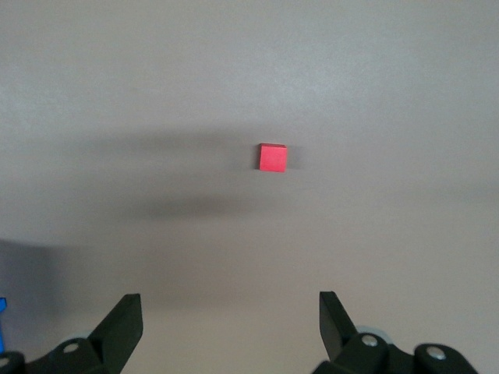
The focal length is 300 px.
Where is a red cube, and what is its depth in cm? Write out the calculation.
Pixel: (272, 158)
Opposite edges: (272, 171), (273, 144)
Span in pixels = √((273 - 272)² + (171 - 144)²) = 27 px
Real span ≈ 3.8 cm
Depth = focal length × real span / span in pixels = 300 × 3.8 / 27 = 42.2 cm
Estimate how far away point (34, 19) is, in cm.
40.2
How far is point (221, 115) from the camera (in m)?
0.437
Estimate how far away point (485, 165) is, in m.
0.455
